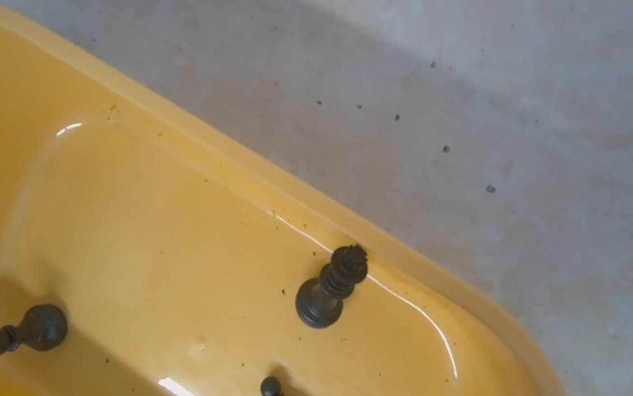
From the camera, how far is the spot at pixel (312, 366)? Report lengths in m.
Answer: 0.160
What's farther from the viewpoint: the spot at pixel (6, 265) or the spot at pixel (347, 374)?
Answer: spot at pixel (6, 265)
dist the spot at pixel (110, 378) to the spot at pixel (6, 265)? Report lengths in m.
Answer: 0.074
Measure the straight-line distance from the spot at pixel (312, 366) to the spot at pixel (248, 262). Report lengths in m.
Answer: 0.050
So how far away from us is the spot at pixel (248, 262) in this picture? Report lengths in m.
Answer: 0.167
Find the distance between the spot at pixel (402, 293) and the camera. Report lengths in m.
Answer: 0.154
What's the camera's distance to the spot at pixel (110, 378)? Report lengths in m.
Answer: 0.176
Determine whether the spot at pixel (459, 231) is positioned at a distance of less than 0.26 m from the camera. Yes or no?
Answer: Yes
